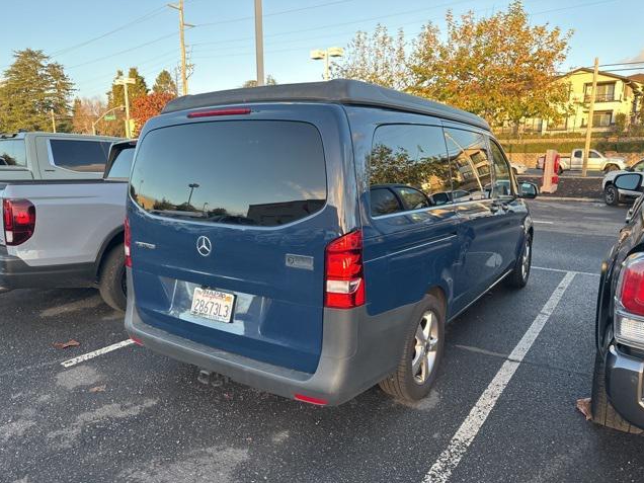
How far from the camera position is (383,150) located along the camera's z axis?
275 cm

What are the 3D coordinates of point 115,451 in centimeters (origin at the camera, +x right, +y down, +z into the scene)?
(-120, 122, 274)

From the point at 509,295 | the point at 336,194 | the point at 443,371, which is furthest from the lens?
the point at 509,295

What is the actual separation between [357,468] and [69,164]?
632cm

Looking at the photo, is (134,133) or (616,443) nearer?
(616,443)

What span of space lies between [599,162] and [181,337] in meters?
37.9

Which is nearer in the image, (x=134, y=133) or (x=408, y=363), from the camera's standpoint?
(x=408, y=363)

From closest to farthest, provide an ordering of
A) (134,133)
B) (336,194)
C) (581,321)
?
1. (336,194)
2. (581,321)
3. (134,133)

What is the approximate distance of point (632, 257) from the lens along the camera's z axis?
214cm

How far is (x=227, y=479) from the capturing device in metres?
2.49

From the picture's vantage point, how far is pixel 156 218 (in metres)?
3.03

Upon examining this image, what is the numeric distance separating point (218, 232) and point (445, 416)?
188 centimetres

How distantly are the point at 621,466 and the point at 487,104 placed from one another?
56.1 feet

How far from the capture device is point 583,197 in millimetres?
17013

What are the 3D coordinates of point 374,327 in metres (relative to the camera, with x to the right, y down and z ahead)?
(0.28, 0.47, 2.58)

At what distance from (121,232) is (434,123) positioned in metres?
3.34

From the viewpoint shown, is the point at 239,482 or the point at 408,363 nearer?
the point at 239,482

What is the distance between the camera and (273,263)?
2510 millimetres

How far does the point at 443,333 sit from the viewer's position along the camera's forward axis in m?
3.47

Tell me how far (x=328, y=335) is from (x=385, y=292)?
16.6 inches

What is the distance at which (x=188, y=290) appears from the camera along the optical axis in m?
2.92

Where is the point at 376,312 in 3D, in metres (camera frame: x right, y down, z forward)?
(0.30, 0.39, 2.58)

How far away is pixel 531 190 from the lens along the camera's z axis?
18.0 feet
